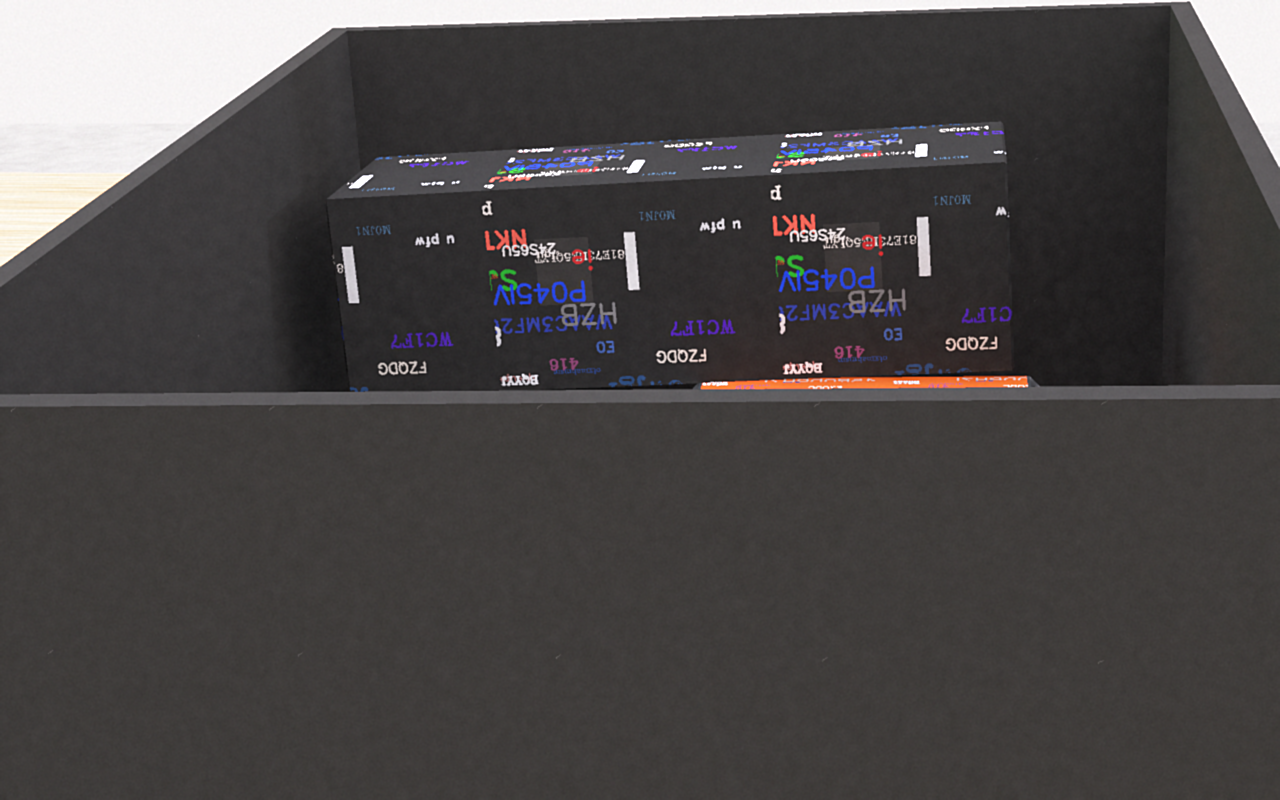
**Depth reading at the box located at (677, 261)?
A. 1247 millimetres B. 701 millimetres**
B

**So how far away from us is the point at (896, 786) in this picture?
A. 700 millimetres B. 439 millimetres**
B

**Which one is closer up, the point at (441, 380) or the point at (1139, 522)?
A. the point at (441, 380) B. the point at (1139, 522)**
B

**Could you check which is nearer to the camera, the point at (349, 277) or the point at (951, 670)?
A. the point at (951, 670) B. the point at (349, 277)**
A

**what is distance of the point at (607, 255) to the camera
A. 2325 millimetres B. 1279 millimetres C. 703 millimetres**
C

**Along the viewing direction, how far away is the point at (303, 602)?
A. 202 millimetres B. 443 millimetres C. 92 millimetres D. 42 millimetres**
B

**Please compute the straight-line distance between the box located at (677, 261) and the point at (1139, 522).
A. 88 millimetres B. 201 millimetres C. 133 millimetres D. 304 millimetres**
D

